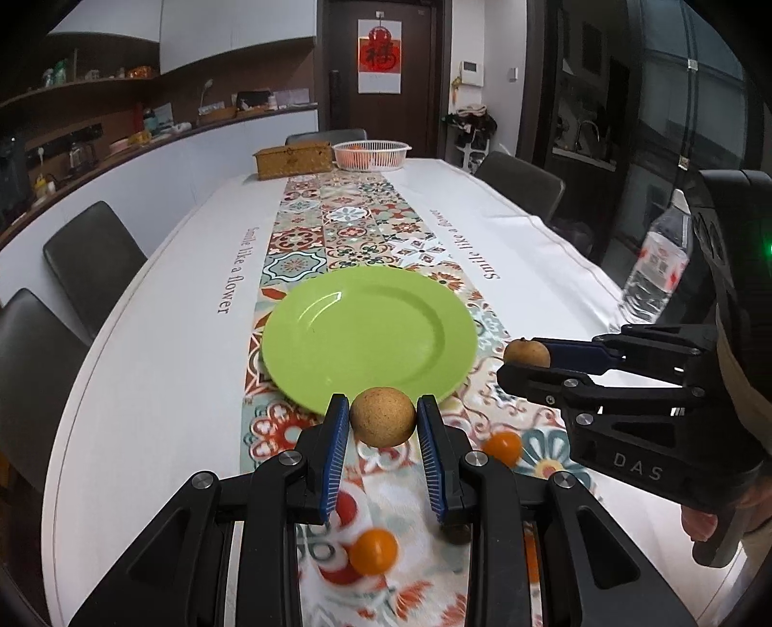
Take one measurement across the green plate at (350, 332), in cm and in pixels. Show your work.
Physical size ≈ 21.6 cm
Edge pixels: (261, 349), (474, 325)
Apparent size = √((474 − 261)² + (349 − 325)²) = 214 px
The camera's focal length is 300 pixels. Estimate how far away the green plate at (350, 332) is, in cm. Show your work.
Distance = focal length × physical size ÷ apparent size = 300 × 21.6 ÷ 214 = 30.3 cm
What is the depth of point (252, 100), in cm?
139.5
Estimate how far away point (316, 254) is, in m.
0.449
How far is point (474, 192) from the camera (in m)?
0.721
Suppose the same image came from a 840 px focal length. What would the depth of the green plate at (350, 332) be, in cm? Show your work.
Distance = focal length × physical size ÷ apparent size = 840 × 21.6 ÷ 214 = 84.8 cm
